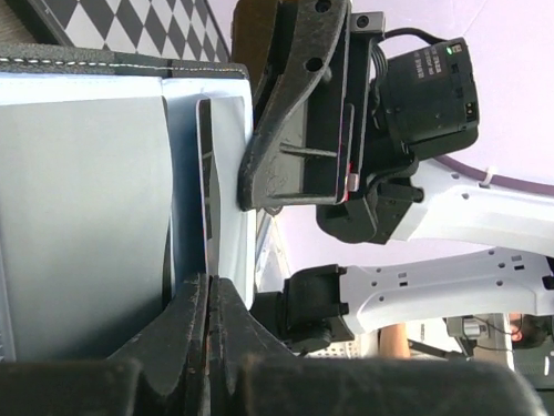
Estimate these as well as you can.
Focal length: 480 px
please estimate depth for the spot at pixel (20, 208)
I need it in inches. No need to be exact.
3 in
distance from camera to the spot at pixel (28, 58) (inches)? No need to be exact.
3 in
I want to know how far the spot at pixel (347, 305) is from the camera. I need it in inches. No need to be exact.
21 in
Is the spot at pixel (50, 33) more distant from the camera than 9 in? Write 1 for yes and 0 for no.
1
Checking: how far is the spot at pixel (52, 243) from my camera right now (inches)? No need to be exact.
3 in
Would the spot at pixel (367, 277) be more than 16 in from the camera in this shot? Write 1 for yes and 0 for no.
1
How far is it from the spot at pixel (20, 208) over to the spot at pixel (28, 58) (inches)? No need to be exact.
1 in
